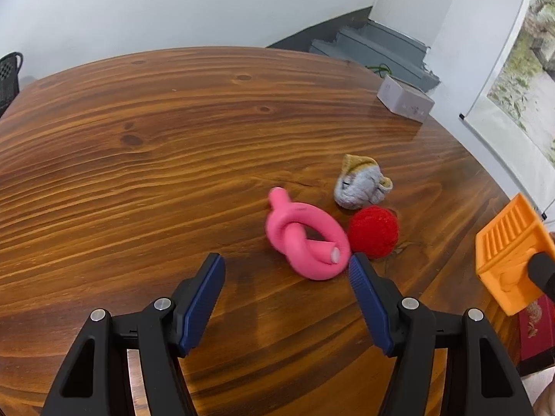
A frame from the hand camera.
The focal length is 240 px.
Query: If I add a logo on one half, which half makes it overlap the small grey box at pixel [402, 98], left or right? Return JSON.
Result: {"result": "right"}
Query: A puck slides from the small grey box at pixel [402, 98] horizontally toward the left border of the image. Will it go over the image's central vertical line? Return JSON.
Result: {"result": "yes"}
